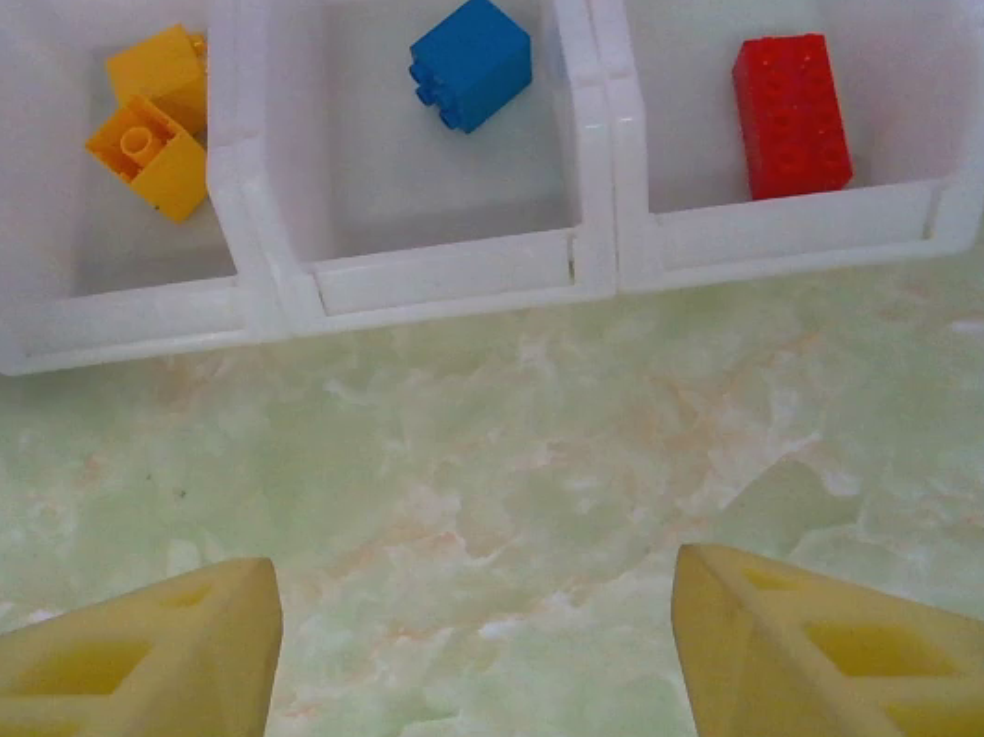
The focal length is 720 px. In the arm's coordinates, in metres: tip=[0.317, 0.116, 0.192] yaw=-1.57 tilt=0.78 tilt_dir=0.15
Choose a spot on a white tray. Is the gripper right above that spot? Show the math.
White tray: pixel (595, 276)
Going straight down, the gripper lands at: (549, 563)
Gap right in the picture: about 0.024 m
Gap up in the picture: about 0.095 m
Picture right, in the arm's axes = (cos(yaw), sin(yaw)) = (cos(-1.57), sin(-1.57)) = (0.001, -1.000)
Picture up, in the arm's axes = (-sin(yaw), cos(yaw)) = (1.000, 0.001)
Move = gap right * picture right + gap up * picture up = 0.024 * (0.001, -1.000) + 0.095 * (1.000, 0.001) = (0.095, -0.024) m
New position = tip + move = (0.317, 0.116) + (0.095, -0.024) = (0.412, 0.092) m
Distance to move = sqrt(0.095^2 + (-0.024)^2) = 0.098 m
Lined up (within 0.02 m)? 0.098 >= 0.02, so no
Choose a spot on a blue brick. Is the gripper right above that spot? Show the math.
Blue brick: pixel (471, 60)
Going straight down, the gripper lands at: (549, 563)
Gap right in the picture: about -0.017 m
Gap up in the picture: about 0.190 m
Picture right, in the arm's axes = (cos(yaw), sin(yaw)) = (cos(-1.57), sin(-1.57)) = (0.001, -1.000)
Picture up, in the arm's axes = (-sin(yaw), cos(yaw)) = (1.000, 0.001)
Move = gap right * picture right + gap up * picture up = -0.017 * (0.001, -1.000) + 0.190 * (1.000, 0.001) = (0.190, 0.017) m
New position = tip + move = (0.317, 0.116) + (0.190, 0.017) = (0.507, 0.133) m
Distance to move = sqrt(0.190^2 + 0.017^2) = 0.191 m
Lined up (within 0.02 m)? 0.191 >= 0.02, so no
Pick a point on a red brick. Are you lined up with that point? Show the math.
Red brick: pixel (792, 115)
Going straight down, the gripper lands at: (549, 563)
Gap right in the picture: about 0.103 m
Gap up in the picture: about 0.158 m
Picture right, in the arm's axes = (cos(yaw), sin(yaw)) = (cos(-1.57), sin(-1.57)) = (0.001, -1.000)
Picture up, in the arm's axes = (-sin(yaw), cos(yaw)) = (1.000, 0.001)
Move = gap right * picture right + gap up * picture up = 0.103 * (0.001, -1.000) + 0.158 * (1.000, 0.001) = (0.158, -0.103) m
New position = tip + move = (0.317, 0.116) + (0.158, -0.103) = (0.475, 0.013) m
Distance to move = sqrt(0.158^2 + (-0.103)^2) = 0.189 m
Lined up (within 0.02 m)? 0.189 >= 0.02, so no
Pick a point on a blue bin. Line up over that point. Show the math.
Blue bin: pixel (401, 182)
Going straight down, the gripper lands at: (549, 563)
Gap right in the picture: about -0.054 m
Gap up in the picture: about 0.156 m
Picture right, in the arm's axes = (cos(yaw), sin(yaw)) = (cos(-1.57), sin(-1.57)) = (0.001, -1.000)
Picture up, in the arm's axes = (-sin(yaw), cos(yaw)) = (1.000, 0.001)
Move = gap right * picture right + gap up * picture up = -0.054 * (0.001, -1.000) + 0.156 * (1.000, 0.001) = (0.156, 0.054) m
New position = tip + move = (0.317, 0.116) + (0.156, 0.054) = (0.473, 0.170) m
Distance to move = sqrt(0.156^2 + 0.054^2) = 0.165 m
Lined up before moving (within 0.02 m)? 0.165 >= 0.02, so no
